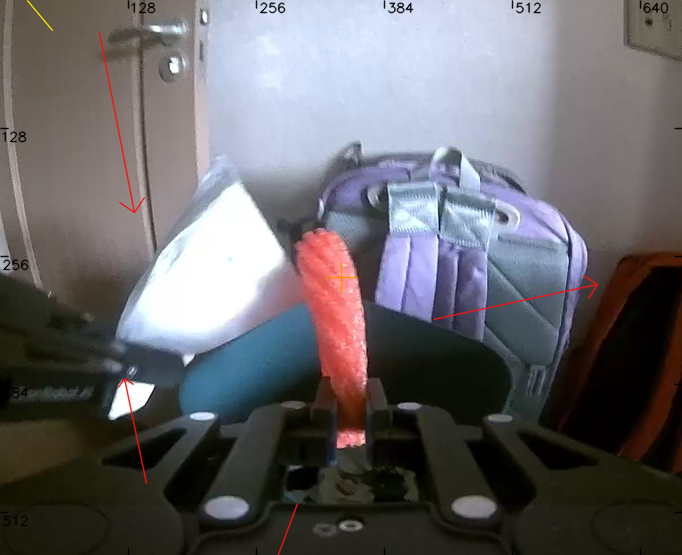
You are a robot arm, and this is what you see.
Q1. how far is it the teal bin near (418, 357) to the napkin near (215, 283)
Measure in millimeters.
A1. Measured point to point, the teal bin near (418, 357) and the napkin near (215, 283) are 275 millimetres apart.

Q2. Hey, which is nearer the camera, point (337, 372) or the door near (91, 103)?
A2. Of the two, point (337, 372) and the door near (91, 103), the one nearest the camera is point (337, 372).

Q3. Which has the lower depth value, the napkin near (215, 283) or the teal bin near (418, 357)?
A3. Out of the napkin near (215, 283) and the teal bin near (418, 357), closest to the camera is the napkin.

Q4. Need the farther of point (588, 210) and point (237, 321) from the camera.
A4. Given point (588, 210) and point (237, 321), the farther one from the lens is point (588, 210).

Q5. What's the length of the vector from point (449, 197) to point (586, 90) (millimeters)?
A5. Point (586, 90) lies at a distance from point (449, 197) of about 271 millimetres.

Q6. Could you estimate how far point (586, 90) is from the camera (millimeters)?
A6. From the look of it, point (586, 90) is 429 millimetres from the camera.

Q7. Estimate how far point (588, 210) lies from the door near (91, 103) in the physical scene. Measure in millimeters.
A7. Taking depth into account, the door near (91, 103) and point (588, 210) are 907 millimetres apart.

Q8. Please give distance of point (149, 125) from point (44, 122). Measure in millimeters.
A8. Measured in 3D, the distance from point (149, 125) to point (44, 122) is 360 millimetres.

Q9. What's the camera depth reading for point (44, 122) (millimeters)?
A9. Measured from the camera, point (44, 122) is 743 millimetres away.

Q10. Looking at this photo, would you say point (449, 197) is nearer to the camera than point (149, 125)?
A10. Yes.

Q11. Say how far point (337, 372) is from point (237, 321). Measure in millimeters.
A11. The real-world distance between point (337, 372) and point (237, 321) is approximately 77 millimetres.

